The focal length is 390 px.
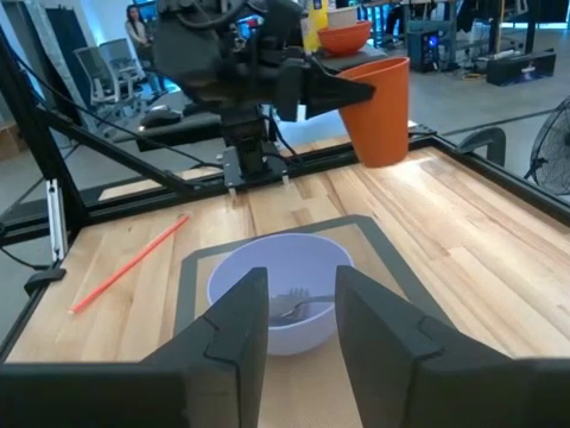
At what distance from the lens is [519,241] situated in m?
0.489

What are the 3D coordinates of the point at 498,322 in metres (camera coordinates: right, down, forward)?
(0.210, 0.108, 0.388)

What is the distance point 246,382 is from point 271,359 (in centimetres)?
34.7

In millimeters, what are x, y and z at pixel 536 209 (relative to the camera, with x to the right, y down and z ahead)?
(345, -5, 544)

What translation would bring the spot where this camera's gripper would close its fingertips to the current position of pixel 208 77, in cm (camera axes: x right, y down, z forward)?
(-7.9, -14.9, 25.7)

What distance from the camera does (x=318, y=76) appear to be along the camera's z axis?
38.1 centimetres

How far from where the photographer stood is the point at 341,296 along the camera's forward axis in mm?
98

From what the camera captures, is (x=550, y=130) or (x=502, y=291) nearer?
(x=502, y=291)

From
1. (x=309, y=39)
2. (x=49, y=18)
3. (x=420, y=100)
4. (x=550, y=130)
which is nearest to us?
(x=309, y=39)

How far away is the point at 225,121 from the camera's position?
703mm

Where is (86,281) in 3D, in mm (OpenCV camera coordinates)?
(-304, 103, 573)

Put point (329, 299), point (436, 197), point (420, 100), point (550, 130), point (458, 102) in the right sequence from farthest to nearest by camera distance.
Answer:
point (420, 100) > point (458, 102) > point (550, 130) > point (436, 197) > point (329, 299)

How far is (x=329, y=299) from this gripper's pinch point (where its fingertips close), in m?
0.317

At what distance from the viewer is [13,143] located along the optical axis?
4.445 meters

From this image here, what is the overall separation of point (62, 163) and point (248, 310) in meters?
0.737

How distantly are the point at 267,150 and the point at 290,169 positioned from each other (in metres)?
0.071

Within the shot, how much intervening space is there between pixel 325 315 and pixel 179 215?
1.491 feet

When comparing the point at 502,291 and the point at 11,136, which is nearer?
the point at 502,291

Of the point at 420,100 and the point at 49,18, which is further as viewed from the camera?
the point at 49,18

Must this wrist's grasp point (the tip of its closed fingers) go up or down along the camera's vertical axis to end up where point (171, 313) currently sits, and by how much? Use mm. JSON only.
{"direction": "down", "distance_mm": 106}

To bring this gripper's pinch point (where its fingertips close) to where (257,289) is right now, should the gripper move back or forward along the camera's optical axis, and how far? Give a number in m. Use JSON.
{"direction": "back", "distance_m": 0.021}

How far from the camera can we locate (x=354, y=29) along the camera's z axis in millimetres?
1027

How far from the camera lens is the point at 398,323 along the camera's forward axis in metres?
0.072

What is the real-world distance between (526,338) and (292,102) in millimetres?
310

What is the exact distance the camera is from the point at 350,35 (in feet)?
3.384

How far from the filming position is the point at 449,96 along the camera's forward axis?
12.848ft

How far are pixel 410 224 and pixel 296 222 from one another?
0.172 metres
